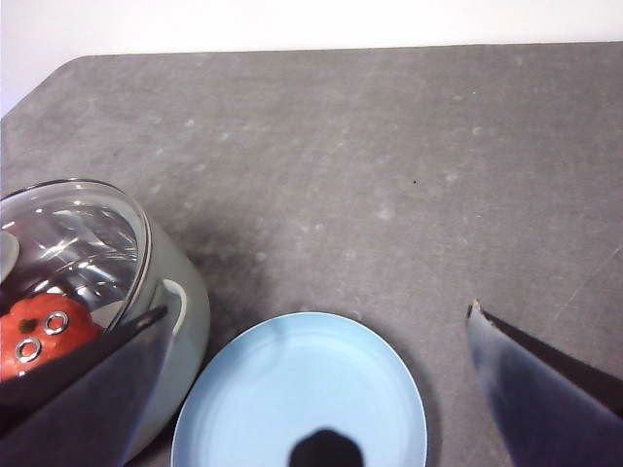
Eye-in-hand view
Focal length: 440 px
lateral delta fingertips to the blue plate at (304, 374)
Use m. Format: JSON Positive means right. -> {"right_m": -0.013}
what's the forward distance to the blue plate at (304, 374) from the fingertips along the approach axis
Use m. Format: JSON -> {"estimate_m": 0.203}
